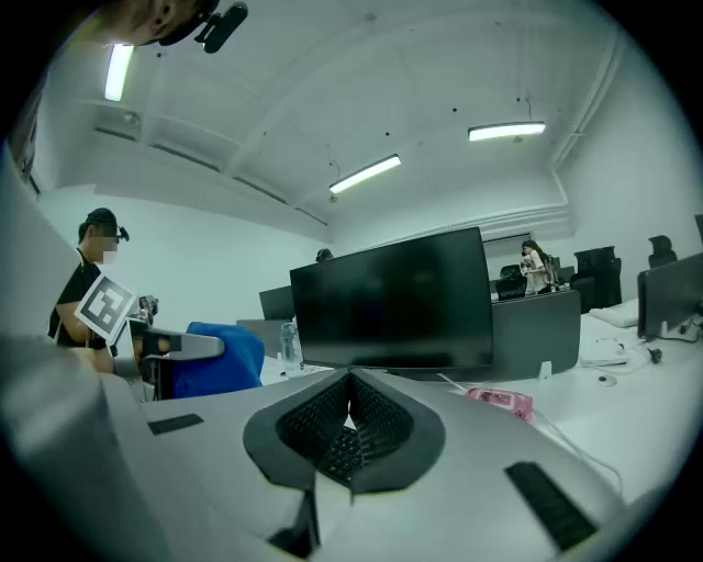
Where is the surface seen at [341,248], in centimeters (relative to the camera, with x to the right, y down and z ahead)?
(-25.0, -85.3, 397.2)

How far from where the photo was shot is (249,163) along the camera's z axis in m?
2.093

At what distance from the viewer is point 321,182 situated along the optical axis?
9.418ft

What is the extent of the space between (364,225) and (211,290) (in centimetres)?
315.9

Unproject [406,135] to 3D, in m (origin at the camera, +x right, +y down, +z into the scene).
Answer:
(0.859, -2.292, 1.986)

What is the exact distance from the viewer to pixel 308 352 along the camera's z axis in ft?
1.836

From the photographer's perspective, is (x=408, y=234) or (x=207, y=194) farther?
(x=408, y=234)

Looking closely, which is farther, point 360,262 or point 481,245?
point 360,262

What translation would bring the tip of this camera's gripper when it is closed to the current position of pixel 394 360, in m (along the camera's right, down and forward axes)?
(0.126, 0.158, 0.317)

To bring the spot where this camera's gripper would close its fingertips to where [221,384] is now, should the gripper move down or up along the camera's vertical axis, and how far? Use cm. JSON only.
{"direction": "down", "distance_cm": 8.2}

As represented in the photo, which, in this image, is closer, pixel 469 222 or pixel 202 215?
pixel 202 215

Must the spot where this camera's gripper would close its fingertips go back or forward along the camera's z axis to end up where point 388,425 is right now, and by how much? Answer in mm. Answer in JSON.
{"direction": "back", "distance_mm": 39}

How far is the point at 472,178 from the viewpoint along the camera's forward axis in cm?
241.8

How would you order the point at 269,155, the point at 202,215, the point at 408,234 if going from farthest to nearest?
the point at 408,234 > the point at 269,155 > the point at 202,215

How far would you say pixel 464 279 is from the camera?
350 mm

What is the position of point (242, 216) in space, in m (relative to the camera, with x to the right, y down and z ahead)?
(-1.733, -1.065, 2.256)

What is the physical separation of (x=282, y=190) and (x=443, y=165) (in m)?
3.121

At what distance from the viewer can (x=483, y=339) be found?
1.073ft

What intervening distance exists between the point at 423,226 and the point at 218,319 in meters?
3.704

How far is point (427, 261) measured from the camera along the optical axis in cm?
38.7

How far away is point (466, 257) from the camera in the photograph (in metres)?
0.347

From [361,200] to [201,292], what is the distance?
3.461 meters

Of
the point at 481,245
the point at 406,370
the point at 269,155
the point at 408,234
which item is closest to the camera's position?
the point at 481,245

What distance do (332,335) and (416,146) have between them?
311.0cm

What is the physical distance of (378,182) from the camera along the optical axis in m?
2.984

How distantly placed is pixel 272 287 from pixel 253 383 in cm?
264.6

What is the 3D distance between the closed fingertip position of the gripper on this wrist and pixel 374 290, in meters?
0.351
